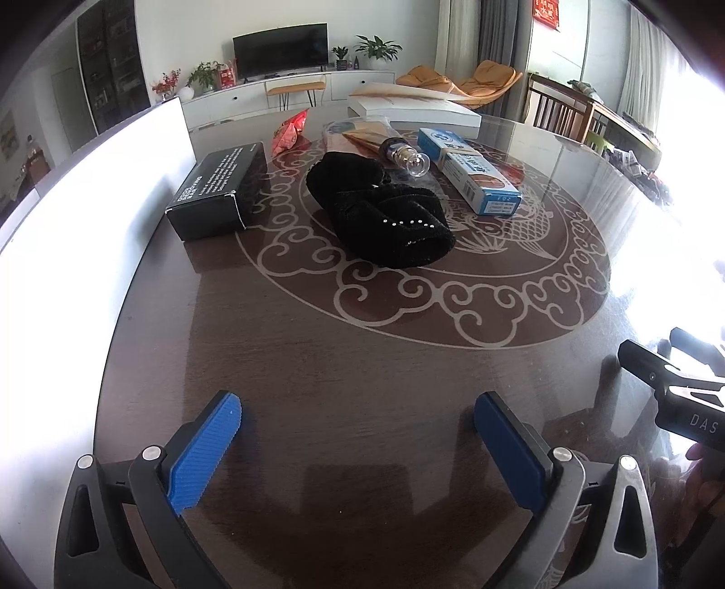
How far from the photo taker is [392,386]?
4.74 inches

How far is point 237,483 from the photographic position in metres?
0.09

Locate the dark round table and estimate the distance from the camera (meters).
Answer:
(363, 363), 0.127 meters

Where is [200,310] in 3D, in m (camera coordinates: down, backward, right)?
(-0.003, -0.146, -0.091)

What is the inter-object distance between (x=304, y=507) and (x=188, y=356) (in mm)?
95

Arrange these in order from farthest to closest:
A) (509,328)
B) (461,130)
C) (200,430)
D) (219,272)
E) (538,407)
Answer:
1. (461,130)
2. (219,272)
3. (509,328)
4. (538,407)
5. (200,430)

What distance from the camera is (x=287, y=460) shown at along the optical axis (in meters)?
0.10

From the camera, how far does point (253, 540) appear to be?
0.261 feet

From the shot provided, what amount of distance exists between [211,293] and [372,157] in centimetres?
18.7

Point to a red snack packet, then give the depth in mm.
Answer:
(290,131), 253 mm

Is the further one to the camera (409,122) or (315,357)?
(409,122)

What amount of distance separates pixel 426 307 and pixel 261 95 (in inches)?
112.07

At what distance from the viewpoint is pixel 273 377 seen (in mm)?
123

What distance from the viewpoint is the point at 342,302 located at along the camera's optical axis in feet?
0.48

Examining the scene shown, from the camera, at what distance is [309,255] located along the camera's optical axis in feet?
0.55

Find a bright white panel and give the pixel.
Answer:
(91, 217)

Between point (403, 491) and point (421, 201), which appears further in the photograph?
point (421, 201)

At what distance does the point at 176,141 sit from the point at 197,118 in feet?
9.16

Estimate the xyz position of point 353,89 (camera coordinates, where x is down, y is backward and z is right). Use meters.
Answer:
(-2.137, -2.008, -0.017)

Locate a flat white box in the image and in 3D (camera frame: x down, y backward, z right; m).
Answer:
(413,108), at (-0.319, -0.340, 0.090)

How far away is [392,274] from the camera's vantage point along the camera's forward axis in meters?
0.16

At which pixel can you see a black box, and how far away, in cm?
(218, 190), 16.1 cm
